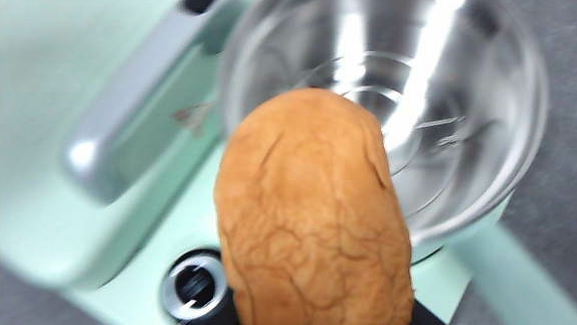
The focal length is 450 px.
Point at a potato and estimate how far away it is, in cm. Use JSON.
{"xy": [315, 262], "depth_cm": 9.7}
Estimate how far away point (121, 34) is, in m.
0.281
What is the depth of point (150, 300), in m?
0.269
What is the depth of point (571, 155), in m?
0.355
